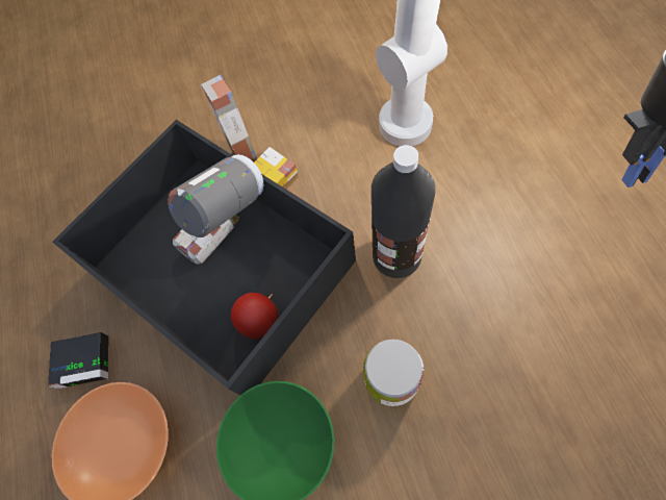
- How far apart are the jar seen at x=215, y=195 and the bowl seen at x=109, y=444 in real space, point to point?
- 43.6 centimeters
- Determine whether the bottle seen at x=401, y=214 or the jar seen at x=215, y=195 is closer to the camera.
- the bottle
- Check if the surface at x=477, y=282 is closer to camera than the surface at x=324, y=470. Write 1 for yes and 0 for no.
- 0
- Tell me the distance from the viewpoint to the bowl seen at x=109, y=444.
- 79.1 centimeters
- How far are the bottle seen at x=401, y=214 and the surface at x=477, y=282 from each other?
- 27.6 centimeters
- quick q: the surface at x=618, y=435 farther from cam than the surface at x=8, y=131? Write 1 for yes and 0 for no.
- 0
